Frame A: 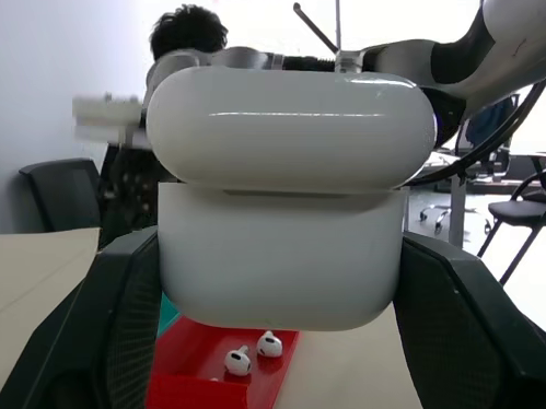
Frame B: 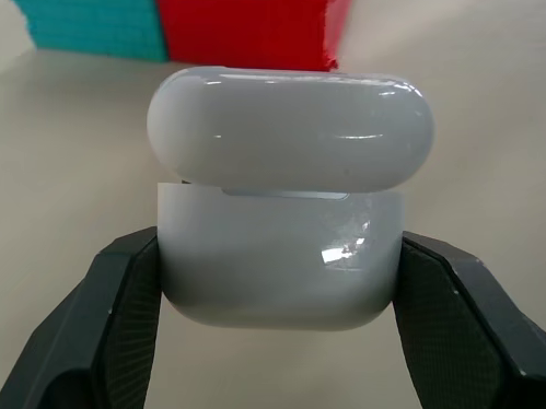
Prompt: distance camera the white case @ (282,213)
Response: ~0.083m

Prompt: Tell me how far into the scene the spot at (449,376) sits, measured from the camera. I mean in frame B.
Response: ~0.071m

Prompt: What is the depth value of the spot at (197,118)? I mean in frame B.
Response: ~0.076m

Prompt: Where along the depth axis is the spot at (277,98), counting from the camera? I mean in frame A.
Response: ~0.076m

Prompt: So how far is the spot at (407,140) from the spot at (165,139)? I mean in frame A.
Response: ~0.042m

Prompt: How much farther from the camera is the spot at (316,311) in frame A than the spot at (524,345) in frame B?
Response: 0.024m

